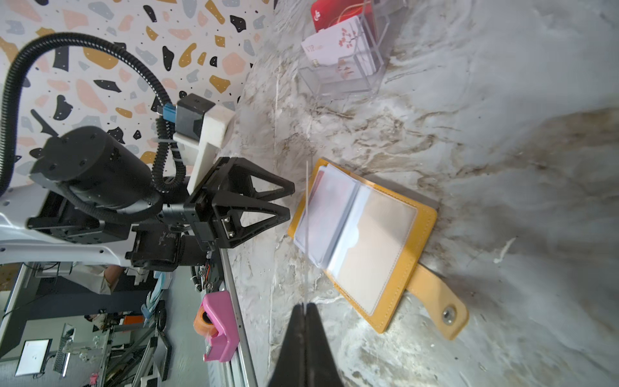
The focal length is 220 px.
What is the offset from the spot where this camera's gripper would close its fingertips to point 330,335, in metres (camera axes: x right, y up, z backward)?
(0.027, -0.084, -0.121)

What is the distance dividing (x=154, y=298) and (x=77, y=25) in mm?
738

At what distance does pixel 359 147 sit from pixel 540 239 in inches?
6.03

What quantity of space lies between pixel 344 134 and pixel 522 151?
15.6 centimetres

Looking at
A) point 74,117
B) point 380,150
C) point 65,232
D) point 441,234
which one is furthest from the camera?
point 74,117

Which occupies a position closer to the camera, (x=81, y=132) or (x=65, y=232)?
(x=81, y=132)

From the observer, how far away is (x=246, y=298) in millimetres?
351

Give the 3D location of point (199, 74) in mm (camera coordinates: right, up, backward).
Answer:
(-287, 297, -589)

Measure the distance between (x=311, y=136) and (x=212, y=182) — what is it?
0.145 m

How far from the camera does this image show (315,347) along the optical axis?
0.069 meters

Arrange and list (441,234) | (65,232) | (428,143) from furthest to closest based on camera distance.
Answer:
1. (65,232)
2. (428,143)
3. (441,234)

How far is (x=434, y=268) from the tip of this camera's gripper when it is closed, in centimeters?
11.6

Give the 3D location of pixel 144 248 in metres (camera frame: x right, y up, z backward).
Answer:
(-0.298, -0.099, -0.402)

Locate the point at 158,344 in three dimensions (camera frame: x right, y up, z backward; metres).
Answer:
(-0.444, -0.435, -0.659)

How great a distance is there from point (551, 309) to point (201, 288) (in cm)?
56.3

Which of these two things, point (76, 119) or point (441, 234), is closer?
point (441, 234)

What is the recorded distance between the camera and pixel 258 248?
35.5cm

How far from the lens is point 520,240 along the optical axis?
0.129 m

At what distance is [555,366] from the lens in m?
0.110

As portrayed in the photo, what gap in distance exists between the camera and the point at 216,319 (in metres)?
0.352

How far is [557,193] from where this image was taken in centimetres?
12.2

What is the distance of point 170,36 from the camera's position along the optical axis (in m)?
0.529

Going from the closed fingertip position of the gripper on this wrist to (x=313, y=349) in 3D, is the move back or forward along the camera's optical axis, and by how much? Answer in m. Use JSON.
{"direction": "back", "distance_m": 0.026}

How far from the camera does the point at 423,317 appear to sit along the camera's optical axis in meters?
0.158

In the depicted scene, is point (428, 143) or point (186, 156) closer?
point (428, 143)

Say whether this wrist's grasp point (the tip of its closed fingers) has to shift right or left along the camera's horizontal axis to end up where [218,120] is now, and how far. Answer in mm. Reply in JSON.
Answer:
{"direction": "left", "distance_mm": 76}
